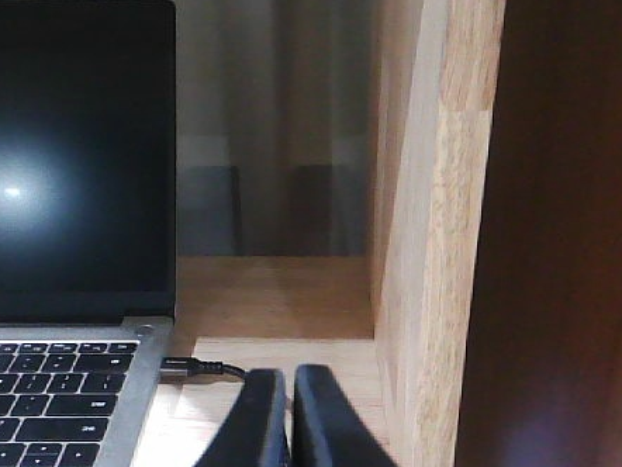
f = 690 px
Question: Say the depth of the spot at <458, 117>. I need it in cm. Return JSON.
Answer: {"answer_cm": 24.1}

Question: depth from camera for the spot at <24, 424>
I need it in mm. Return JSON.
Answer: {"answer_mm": 370}

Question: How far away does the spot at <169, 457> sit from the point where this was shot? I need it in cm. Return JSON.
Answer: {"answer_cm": 36.4}

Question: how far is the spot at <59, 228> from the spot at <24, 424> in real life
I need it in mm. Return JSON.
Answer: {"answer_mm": 151}

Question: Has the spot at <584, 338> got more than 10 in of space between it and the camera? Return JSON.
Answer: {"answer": true}

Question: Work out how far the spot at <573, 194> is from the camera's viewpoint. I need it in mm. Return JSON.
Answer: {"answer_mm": 486}

